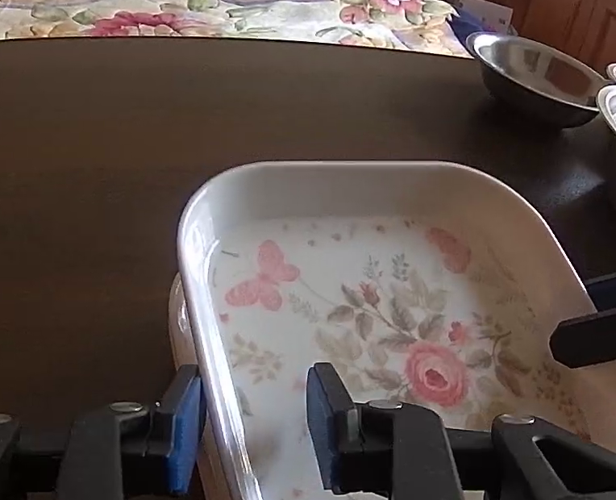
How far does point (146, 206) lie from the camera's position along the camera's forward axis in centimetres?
28.1

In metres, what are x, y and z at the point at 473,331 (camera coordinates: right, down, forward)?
(0.059, 0.029, 0.208)

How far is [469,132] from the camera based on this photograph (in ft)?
1.327

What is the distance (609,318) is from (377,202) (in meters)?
0.099

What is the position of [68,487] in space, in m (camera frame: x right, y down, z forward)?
(-0.032, 0.032, 0.072)

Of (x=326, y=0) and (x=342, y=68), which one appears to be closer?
(x=342, y=68)

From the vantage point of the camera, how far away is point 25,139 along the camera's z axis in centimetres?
30.9

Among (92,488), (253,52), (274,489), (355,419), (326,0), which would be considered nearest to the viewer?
(92,488)

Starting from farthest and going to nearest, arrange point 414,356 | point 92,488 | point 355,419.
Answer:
1. point 414,356
2. point 355,419
3. point 92,488

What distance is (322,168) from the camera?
8.67 inches

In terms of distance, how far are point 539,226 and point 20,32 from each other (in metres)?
1.089

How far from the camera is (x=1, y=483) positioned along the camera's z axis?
0.074m

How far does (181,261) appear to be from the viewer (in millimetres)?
175

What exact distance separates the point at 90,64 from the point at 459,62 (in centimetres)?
31.5

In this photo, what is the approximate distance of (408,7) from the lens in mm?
1408

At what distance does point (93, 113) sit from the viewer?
339 mm

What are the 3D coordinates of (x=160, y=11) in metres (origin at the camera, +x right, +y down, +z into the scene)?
(-0.309, -0.509, 1.190)

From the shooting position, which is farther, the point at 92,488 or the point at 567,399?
the point at 567,399

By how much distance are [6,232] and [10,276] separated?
30mm

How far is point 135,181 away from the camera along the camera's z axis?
0.967 feet

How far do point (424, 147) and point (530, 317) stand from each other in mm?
179

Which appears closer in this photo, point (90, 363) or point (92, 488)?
point (92, 488)

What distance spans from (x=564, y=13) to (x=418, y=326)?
1899mm
